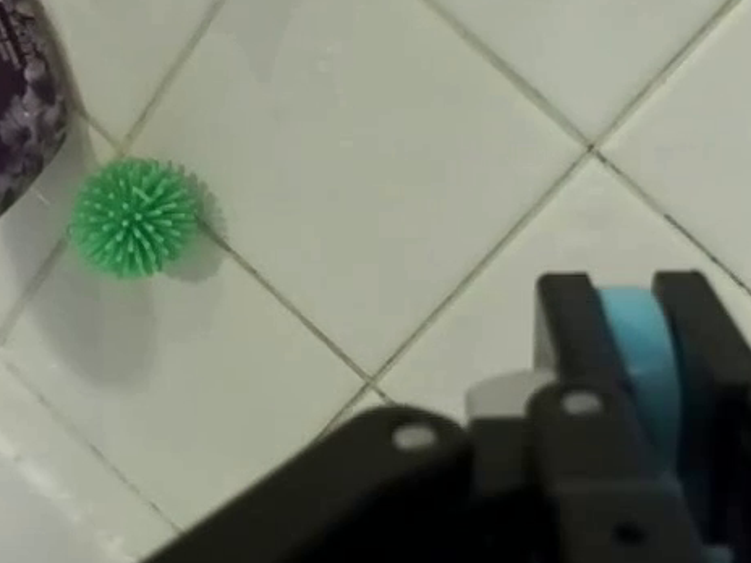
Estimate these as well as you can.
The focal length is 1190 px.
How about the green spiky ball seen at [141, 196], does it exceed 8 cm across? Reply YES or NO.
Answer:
NO.
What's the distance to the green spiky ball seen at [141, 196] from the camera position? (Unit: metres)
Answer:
Approx. 0.362 m.
